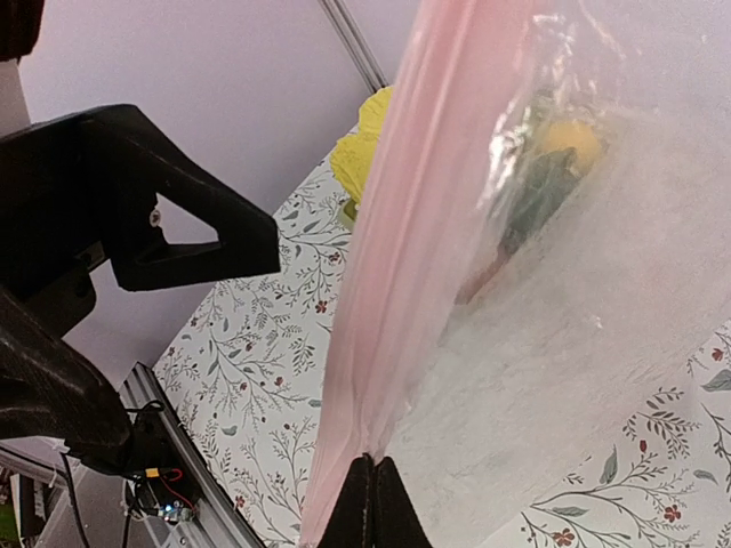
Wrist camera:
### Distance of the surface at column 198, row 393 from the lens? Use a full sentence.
The range from the camera to the surface at column 198, row 393 is 489 mm.

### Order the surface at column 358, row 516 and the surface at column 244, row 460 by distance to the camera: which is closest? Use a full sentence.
Out of the surface at column 358, row 516 and the surface at column 244, row 460, closest to the camera is the surface at column 358, row 516.

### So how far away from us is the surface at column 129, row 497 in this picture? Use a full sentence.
In camera coordinates, the surface at column 129, row 497 has a depth of 428 mm.

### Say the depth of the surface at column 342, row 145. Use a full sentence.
From the lens, the surface at column 342, row 145 is about 374 mm away.

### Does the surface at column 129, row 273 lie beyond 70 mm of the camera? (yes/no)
Yes.

